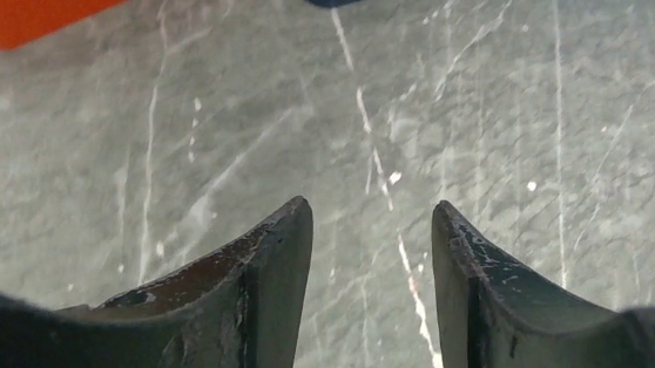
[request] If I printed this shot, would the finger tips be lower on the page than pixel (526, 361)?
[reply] No.
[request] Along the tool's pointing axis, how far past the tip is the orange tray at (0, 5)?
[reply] About 10.6 cm.
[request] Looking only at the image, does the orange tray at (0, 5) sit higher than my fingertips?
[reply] Yes.
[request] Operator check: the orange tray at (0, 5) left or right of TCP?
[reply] The answer is left.
